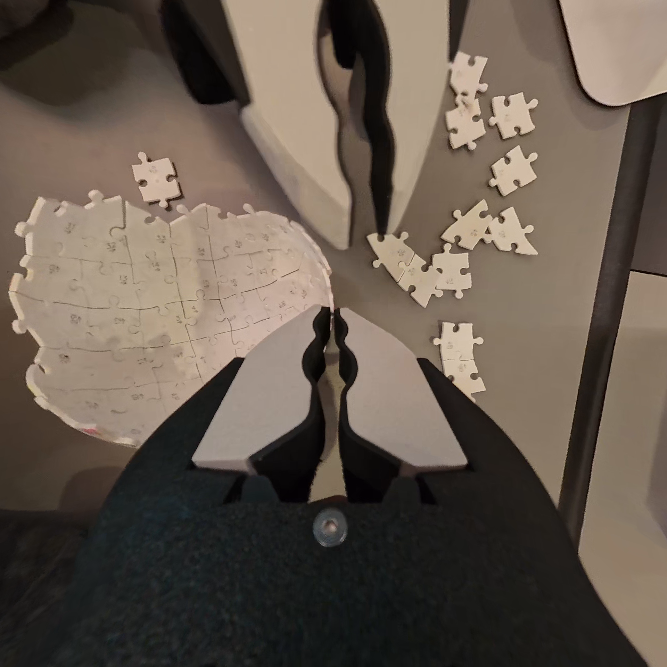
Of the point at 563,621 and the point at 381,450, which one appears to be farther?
the point at 381,450

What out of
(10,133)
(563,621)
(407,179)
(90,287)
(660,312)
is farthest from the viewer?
(660,312)

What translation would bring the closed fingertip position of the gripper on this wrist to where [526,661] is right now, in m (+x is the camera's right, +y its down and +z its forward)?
(0.026, 0.053, -0.106)

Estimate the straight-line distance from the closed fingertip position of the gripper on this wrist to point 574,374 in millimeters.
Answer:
212

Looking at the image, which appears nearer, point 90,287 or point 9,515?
point 90,287

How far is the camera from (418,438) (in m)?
0.069

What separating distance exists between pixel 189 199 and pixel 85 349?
12.6 cm

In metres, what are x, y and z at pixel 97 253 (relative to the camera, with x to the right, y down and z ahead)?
(-0.119, -0.041, 0.141)

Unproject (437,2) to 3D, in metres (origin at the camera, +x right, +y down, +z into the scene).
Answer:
(0.031, -0.098, 0.083)

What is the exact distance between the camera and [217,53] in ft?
0.237

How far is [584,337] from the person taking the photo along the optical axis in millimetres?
222

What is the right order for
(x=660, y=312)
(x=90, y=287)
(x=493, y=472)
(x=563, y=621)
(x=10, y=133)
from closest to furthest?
(x=563, y=621)
(x=493, y=472)
(x=90, y=287)
(x=10, y=133)
(x=660, y=312)

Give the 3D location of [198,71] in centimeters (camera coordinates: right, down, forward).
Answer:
(-4.3, -8.4, 9.0)

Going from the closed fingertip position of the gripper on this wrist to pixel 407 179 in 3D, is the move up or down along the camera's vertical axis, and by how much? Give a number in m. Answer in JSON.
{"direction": "up", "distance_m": 0.047}

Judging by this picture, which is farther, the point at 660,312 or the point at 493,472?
the point at 660,312

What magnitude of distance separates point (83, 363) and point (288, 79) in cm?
14.8

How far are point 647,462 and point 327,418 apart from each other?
0.863 feet

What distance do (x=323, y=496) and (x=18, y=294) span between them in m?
0.213

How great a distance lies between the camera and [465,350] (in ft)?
0.706

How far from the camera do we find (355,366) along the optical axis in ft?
0.300

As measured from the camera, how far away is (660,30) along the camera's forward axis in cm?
21.0

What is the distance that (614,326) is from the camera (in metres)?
0.222

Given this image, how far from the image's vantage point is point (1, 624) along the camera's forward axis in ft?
0.495

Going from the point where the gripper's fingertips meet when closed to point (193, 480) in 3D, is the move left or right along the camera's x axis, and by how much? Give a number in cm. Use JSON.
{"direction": "left", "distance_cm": 2.9}

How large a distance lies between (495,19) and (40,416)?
44.7 cm

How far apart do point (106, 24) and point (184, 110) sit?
7.7 centimetres

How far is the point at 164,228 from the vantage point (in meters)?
0.163
